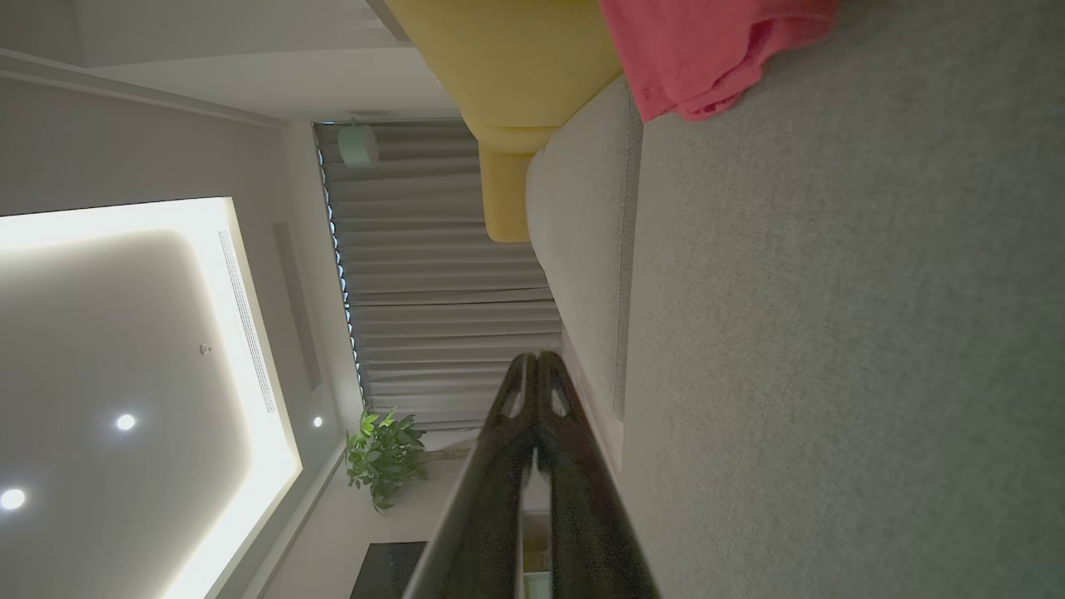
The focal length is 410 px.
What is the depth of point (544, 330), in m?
4.021
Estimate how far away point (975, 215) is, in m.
0.097
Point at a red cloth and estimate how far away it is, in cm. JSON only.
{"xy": [696, 44], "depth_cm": 17.2}
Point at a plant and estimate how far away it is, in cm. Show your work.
Location: (383, 452)
Opposite edges: (348, 485), (415, 429)
Size in the image = sqrt((415 - 348)**2 + (485 - 429)**2) = 87 px
True size ~ 70.1 cm
Distance from the camera = focal length * true size / size in the image = 410 * 70.1 / 87 = 330.4 cm
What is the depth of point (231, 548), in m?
2.478
